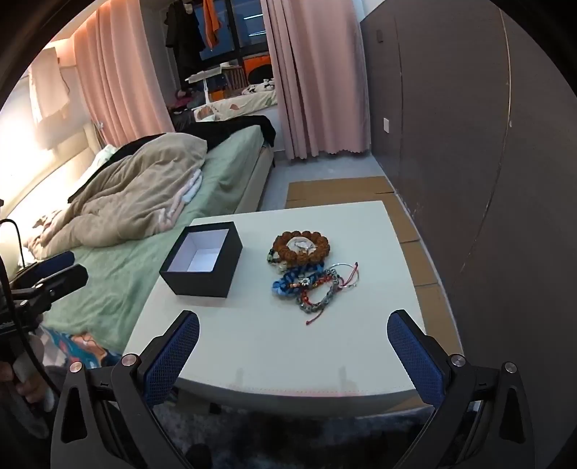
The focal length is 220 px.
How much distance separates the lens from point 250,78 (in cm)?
166.8

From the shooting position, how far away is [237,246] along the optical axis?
15.04 inches

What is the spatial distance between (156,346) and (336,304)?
247 millimetres

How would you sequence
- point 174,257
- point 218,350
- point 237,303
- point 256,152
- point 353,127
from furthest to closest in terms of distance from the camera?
point 353,127 → point 256,152 → point 174,257 → point 237,303 → point 218,350

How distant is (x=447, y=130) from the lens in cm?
57.4

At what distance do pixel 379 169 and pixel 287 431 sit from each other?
5.412ft

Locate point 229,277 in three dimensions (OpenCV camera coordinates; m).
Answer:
(-0.094, 0.068, 0.342)

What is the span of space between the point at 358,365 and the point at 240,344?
150 millimetres

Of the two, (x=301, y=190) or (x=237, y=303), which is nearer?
(x=237, y=303)

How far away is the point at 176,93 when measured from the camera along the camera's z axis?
2.111 meters

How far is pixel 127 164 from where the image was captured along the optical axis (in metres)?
0.731

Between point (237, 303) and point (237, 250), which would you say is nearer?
point (237, 303)

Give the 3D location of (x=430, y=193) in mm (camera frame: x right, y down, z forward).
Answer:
(601, -186, 800)

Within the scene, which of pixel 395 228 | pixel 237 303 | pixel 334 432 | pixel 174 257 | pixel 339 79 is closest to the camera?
pixel 237 303

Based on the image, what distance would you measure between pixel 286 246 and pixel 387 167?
132.5 cm

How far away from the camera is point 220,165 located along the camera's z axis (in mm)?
832

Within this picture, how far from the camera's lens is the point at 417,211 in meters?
0.962

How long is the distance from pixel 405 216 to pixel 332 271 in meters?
0.952

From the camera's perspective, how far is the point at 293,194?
1428 millimetres

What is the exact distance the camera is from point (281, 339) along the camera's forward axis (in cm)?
25.7

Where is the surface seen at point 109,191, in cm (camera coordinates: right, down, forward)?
(-76.7, -19.8, 72.3)

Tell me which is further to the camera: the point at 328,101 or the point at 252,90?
the point at 252,90

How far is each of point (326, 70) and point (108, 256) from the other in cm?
169.7
